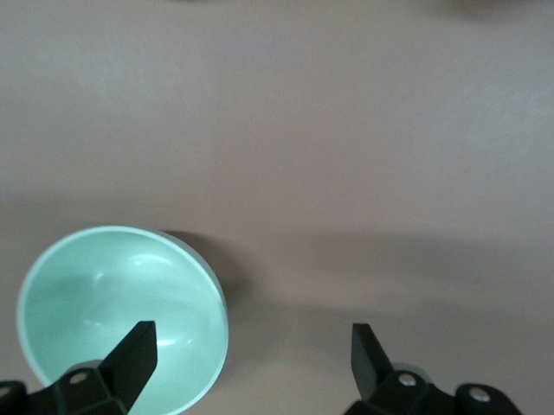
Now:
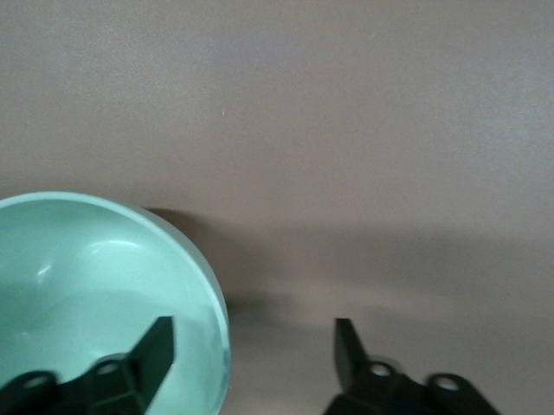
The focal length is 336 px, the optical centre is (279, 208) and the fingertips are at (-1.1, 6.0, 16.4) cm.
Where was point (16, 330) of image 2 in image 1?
[76, 315]
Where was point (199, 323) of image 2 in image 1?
[206, 314]
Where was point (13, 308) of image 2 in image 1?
[74, 301]
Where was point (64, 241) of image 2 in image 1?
[110, 256]
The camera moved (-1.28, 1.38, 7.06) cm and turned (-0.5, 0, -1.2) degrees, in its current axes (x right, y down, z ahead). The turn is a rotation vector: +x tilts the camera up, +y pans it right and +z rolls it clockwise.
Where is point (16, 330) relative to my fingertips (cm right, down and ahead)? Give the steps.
In image 1: (76, 315)
Lens distortion: small
Without the rotation = (76, 315) rotated by (0.5, 0, 1.2) degrees = (74, 308)
Shift in x = 74 − 16 = 58 px
Pixels from centre = 74 − 279 = -205 px
Depth = (focal length × move right − pixels from centre × move ahead) ÷ shift = (336 × (-1.28) − (-205) × 7.06) ÷ 58 = (-430.08 − (-1447.3)) ÷ 58 = 1017.22 ÷ 58 = 17.5 cm
Right of the camera ≈ -13.8 cm
Down from the camera ≈ 6.5 cm
Offset = (right, down, depth) − fingertips = (-13.8, 6.5, 17.5) − (-1.1, 6.0, 16.4) = (-12.7, 0.5, 1.1) cm
Between the fingers? no
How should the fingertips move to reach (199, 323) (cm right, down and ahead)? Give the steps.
In image 1: (206, 314)
Lens distortion: small
Without the rotation = (206, 314) rotated by (0.5, 0, 1.2) degrees = (204, 309)
Shift in y = 309 − 323 = -14 px
Pixels from centre = 309 − 208 = 101 px
Depth = (focal length × move down − pixels from centre × move ahead) ÷ shift = (336 × 1.38 − 101 × 7.06) ÷ (-14) = (463.68 − 713.06) ÷ (-14) = -249.38 ÷ (-14) = 17.8 cm
Right of the camera = (x − centre x) × depth ÷ focal length = (199 − 279) × 17.8 ÷ 336 = -4.2 cm
Down from the camera = (y − centre y) × depth ÷ focal length = (323 − 208) × 17.8 ÷ 336 = 6.1 cm
Offset = (right, down, depth) − fingertips = (-4.2, 6.1, 17.8) − (-1.1, 6.0, 16.4) = (-3.1, 0.1, 1.4) cm
Between the fingers? maybe
